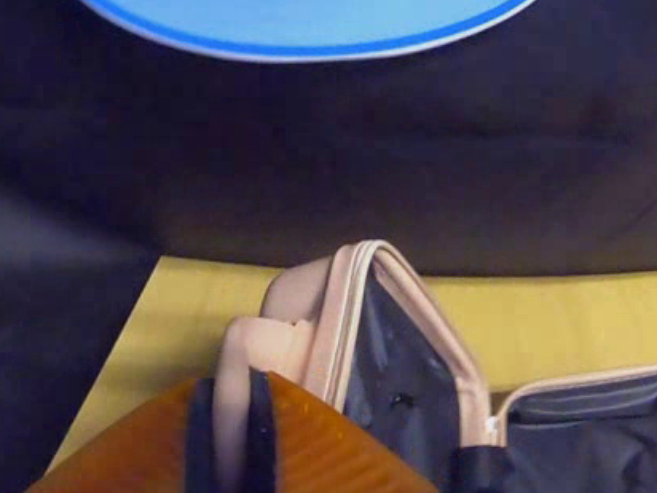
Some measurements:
point-to-point distance the spot at pixel <55, 393>–the spot at pixel <586, 332> (centimeters)	52.2
the spot at pixel <586, 332> depth from viewpoint (centimeters)	47.0
the spot at pixel <536, 468> / the spot at pixel <483, 216> distance (centimeters)	23.9
distance from camera to the spot at pixel <160, 489> (centimeters)	8.6
farther one between the spot at pixel <592, 201> and the spot at pixel <629, 244>	spot at pixel <629, 244>
depth reading for the spot at pixel <483, 216> (centimeters)	40.6
the spot at pixel <536, 468> depth (centimeters)	34.5
the spot at pixel <160, 489> to the spot at pixel <629, 244> dist (centimeters)	49.4
